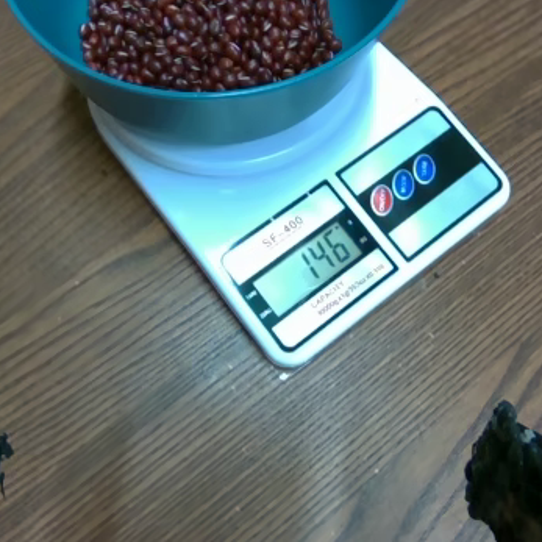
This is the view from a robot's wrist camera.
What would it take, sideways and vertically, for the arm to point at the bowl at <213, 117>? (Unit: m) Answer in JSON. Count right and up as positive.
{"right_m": -0.011, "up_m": 0.038}

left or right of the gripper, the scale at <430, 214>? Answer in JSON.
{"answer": "right"}

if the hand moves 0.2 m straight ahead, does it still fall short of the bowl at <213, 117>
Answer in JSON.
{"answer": false}

